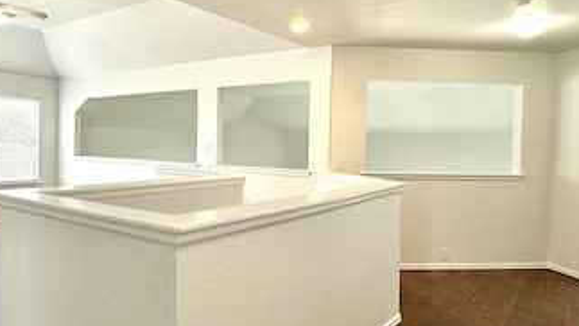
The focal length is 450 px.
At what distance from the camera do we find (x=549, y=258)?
5.38 metres

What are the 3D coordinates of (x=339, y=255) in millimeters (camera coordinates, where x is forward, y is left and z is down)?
(2610, -237, 504)

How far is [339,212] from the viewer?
8.53 ft

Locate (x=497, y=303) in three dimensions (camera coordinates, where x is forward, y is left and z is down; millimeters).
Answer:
(4180, -1601, 1139)

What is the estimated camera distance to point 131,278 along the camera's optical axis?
1517 mm

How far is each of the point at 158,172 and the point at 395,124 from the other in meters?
3.51

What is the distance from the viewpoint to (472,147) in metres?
7.09

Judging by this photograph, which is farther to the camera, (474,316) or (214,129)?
(214,129)

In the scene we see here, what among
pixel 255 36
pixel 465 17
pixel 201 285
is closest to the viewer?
pixel 201 285

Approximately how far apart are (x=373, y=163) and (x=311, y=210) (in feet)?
18.6

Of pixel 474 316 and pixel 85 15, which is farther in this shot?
pixel 85 15

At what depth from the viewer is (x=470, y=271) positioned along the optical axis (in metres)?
5.15

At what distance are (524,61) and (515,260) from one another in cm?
204

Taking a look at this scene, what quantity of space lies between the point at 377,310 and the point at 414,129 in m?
4.33

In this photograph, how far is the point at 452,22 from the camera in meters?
3.93

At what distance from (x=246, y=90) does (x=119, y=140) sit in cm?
274

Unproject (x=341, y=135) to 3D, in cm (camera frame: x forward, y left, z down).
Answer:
(478, -46, -28)

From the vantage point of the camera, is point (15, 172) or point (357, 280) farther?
point (15, 172)

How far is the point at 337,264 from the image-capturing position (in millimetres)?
2592

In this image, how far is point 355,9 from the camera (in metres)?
3.45

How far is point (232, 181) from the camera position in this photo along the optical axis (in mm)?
4084

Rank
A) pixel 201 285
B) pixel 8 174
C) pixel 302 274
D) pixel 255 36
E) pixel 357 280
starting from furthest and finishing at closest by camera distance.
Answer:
1. pixel 8 174
2. pixel 255 36
3. pixel 357 280
4. pixel 302 274
5. pixel 201 285

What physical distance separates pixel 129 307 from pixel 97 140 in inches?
264
